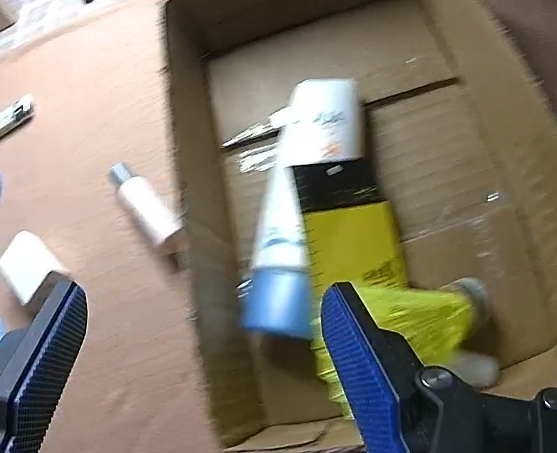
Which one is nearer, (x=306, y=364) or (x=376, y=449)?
(x=376, y=449)

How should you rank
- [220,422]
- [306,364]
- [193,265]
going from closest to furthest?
[220,422]
[193,265]
[306,364]

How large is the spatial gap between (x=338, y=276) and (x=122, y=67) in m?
0.224

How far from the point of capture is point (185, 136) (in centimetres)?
20.5

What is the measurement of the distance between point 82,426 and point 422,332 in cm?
19.6

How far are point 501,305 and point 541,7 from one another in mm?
189

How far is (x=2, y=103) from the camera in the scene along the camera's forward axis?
32.2 cm

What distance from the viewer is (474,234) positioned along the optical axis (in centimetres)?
19.9

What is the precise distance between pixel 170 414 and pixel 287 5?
0.243 m

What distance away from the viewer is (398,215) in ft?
0.696

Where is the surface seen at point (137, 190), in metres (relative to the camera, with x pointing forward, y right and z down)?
(0.241, -0.080, -0.020)

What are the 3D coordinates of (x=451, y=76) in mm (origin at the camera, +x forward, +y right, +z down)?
(223, 99, -79)

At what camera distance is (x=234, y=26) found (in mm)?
251

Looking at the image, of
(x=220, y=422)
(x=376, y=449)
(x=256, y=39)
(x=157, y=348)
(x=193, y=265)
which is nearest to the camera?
(x=376, y=449)

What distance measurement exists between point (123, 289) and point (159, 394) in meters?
0.065

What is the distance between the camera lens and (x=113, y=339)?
9.24 inches

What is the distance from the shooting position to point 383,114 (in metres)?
0.229

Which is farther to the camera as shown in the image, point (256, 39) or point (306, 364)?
point (256, 39)

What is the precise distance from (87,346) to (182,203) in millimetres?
120

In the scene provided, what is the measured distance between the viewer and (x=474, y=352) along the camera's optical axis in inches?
7.25

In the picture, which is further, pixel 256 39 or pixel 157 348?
pixel 256 39

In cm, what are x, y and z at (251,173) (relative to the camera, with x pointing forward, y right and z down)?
(23.9, -1.5, -2.9)

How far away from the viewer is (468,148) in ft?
0.696
